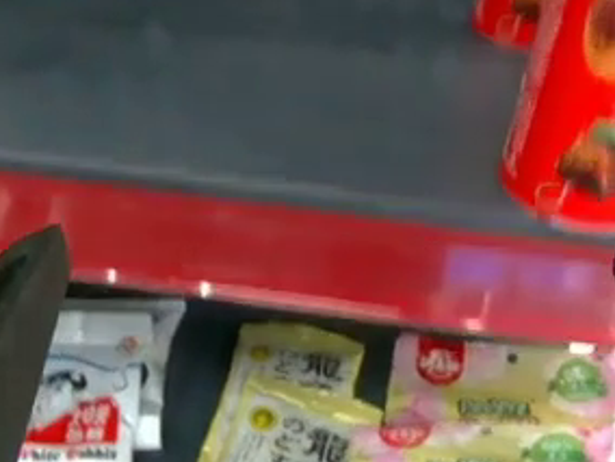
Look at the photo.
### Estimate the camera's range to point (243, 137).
319mm.

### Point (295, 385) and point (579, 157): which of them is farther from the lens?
Point (295, 385) is the farther one.

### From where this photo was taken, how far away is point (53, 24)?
About 412mm from the camera.

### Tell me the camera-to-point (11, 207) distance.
Close to 295mm.

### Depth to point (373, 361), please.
Roughly 755mm.

